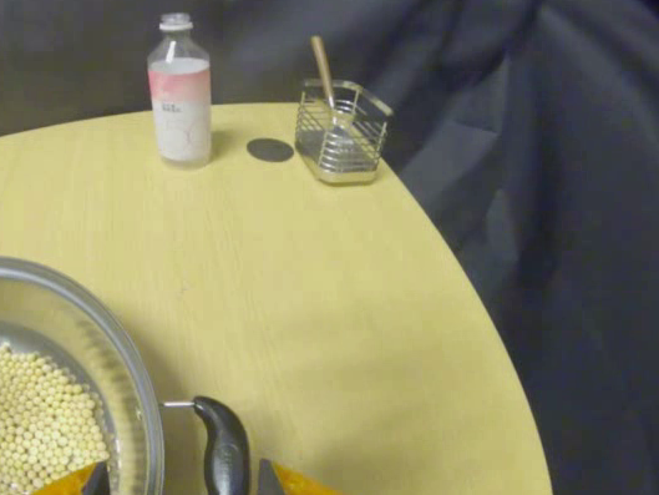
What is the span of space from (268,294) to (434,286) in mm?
163

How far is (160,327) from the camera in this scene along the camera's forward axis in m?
0.276

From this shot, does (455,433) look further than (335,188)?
No

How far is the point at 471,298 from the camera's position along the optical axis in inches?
15.02

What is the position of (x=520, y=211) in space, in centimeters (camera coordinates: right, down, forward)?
(39.9, -9.6, 75.4)

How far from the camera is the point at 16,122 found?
0.435 metres

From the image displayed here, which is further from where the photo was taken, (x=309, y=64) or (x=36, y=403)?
(x=309, y=64)

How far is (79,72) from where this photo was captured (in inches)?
16.85

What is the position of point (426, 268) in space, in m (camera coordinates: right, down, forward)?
(0.098, 0.020, 0.394)

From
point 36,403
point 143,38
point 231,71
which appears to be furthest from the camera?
point 231,71

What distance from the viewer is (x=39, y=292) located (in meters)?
0.195

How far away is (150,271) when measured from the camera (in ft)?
1.027

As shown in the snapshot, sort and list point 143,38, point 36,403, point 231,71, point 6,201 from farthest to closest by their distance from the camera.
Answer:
point 231,71, point 143,38, point 6,201, point 36,403

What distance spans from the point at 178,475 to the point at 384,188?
1.319 ft

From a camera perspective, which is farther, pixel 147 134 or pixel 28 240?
pixel 147 134

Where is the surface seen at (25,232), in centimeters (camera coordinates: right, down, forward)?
(-29.3, -2.8, 31.2)

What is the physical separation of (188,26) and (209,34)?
0.548 ft

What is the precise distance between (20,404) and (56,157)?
1.204 feet

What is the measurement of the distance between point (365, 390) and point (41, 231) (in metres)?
0.341

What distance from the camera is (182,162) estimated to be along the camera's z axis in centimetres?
42.5

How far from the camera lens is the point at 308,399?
26.4cm

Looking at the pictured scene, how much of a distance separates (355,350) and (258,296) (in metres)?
0.094

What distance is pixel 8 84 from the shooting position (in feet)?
1.246
